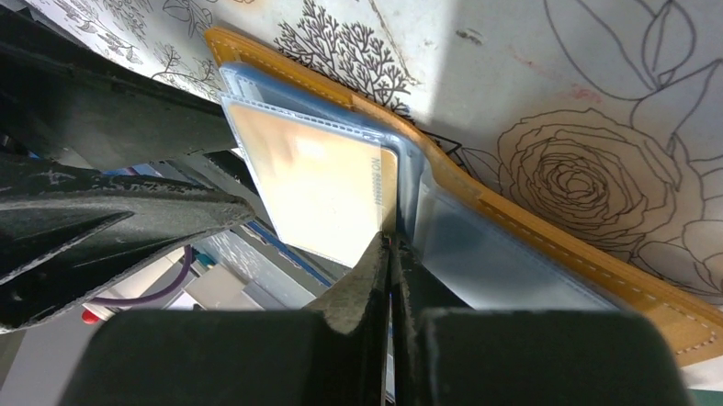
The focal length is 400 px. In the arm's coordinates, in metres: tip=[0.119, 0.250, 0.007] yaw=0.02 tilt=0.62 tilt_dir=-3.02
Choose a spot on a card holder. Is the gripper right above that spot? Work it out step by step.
Card holder: at (705, 334)
Going straight down, the gripper lands at: (398, 230)
Offset right in the image ≈ 0.082 m
Offset up in the image ≈ 0.048 m, ignoring height (the point only appears below the landing spot because of the viewpoint)
Image right, in the arm's axes = (cos(yaw), sin(yaw)) = (cos(0.02), sin(0.02)) = (1.000, 0.020)
Image up, in the arm's axes = (-sin(yaw), cos(yaw)) = (-0.020, 1.000)
Move = offset right * image right + offset up * image up = 0.082 * (1.000, 0.020) + 0.048 * (-0.020, 1.000) = (0.081, 0.050) m
Target = tip + move = (0.119, 0.250) + (0.081, 0.050) = (0.200, 0.300) m
Distance to move = sqrt(0.081^2 + 0.050^2) = 0.095 m
Lined up (within 0.02 m)? 0.095 >= 0.02, so no
